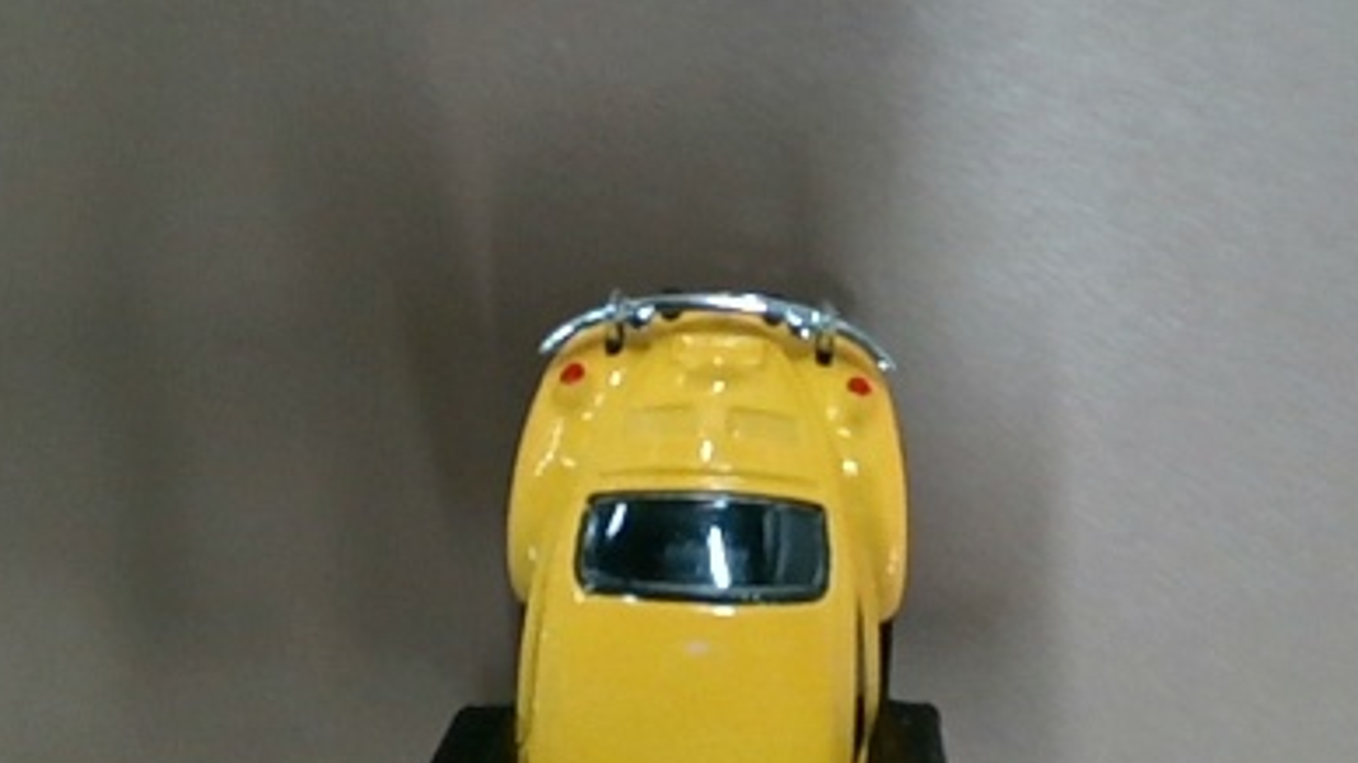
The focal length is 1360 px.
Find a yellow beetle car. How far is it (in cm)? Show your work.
Position in the image: (708, 495)
Edge pixels: (519, 690), (879, 698)
Span in the image = √((879 - 519)² + (698 - 690)²) = 360 px
Physical span ≈ 3.8 cm
Depth = focal length × physical span / span in the image = 1360 × 3.8 / 360 = 14.4 cm
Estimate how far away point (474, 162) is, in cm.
16.2
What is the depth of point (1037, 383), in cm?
16.6
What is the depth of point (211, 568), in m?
0.170
